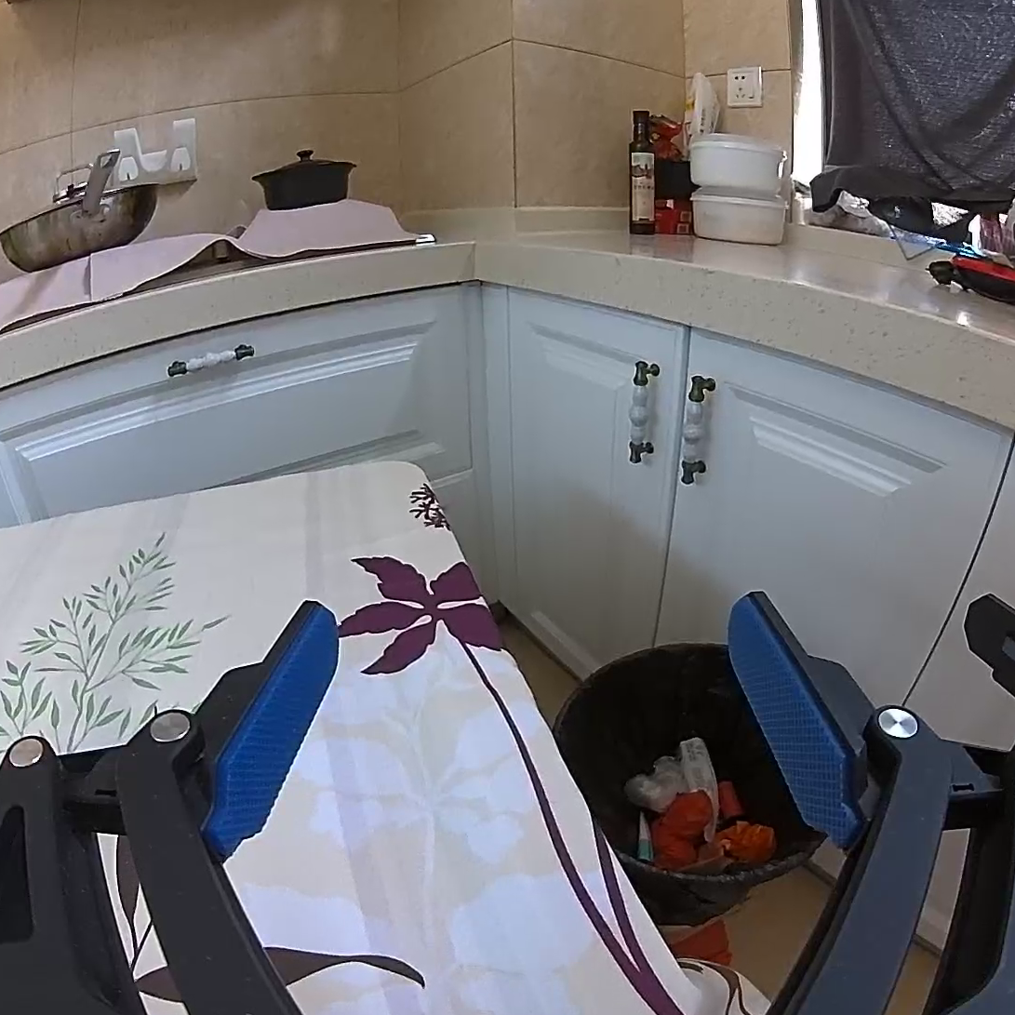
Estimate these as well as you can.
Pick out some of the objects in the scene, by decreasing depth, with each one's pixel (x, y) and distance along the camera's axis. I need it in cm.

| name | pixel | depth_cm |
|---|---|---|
| dark glass bottle | [642, 158] | 90.6 |
| white plastic container | [716, 216] | 90.0 |
| black cooking pot | [305, 181] | 86.4 |
| white plastic container | [739, 166] | 83.6 |
| black trash bin | [635, 710] | 54.0 |

